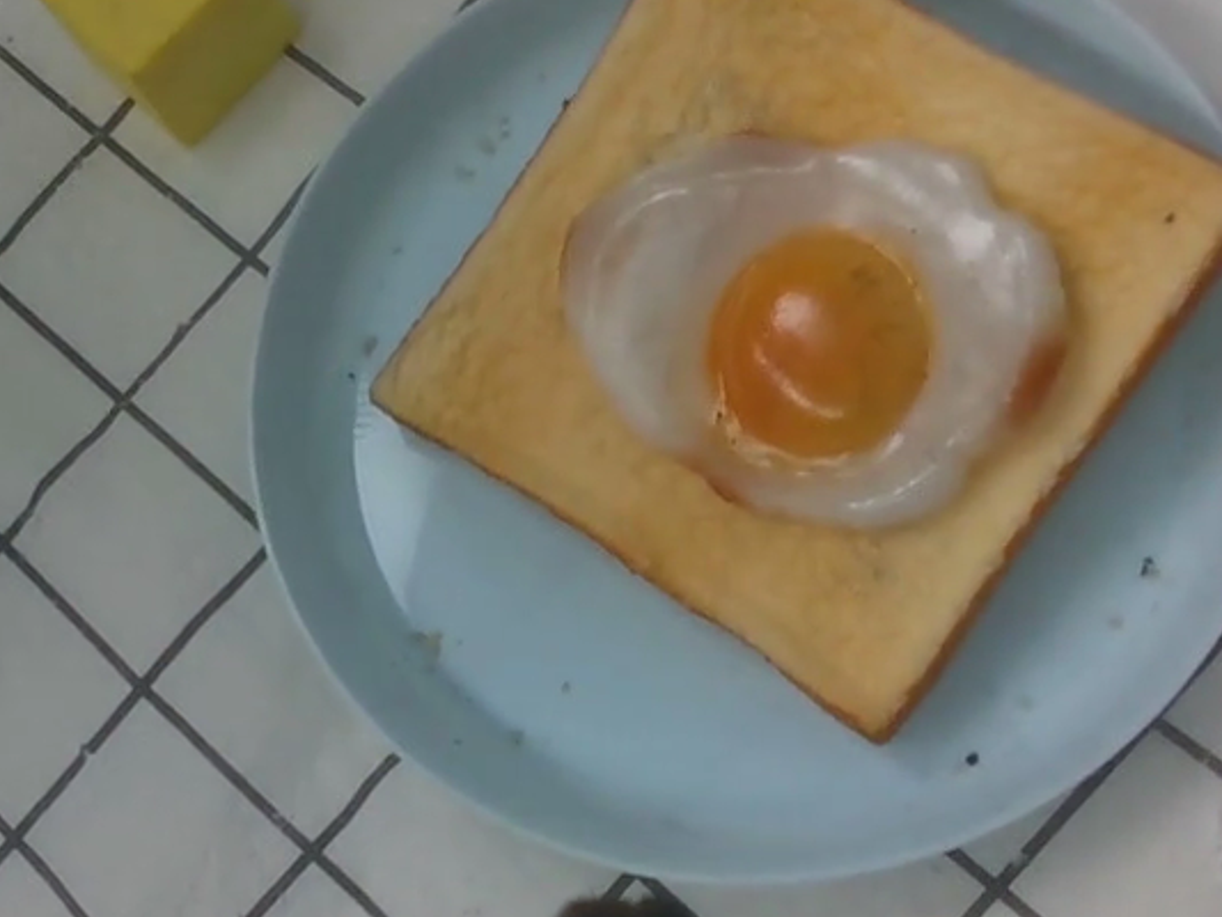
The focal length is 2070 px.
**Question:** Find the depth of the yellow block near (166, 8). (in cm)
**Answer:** 42.2 cm.

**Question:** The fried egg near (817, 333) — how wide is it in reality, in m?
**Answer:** 0.086 m.

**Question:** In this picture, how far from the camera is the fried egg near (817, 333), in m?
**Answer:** 0.364 m.

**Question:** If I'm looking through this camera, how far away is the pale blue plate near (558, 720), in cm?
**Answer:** 39.2 cm.

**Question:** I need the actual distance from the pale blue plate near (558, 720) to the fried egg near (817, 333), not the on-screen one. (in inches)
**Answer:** 3.4 in.

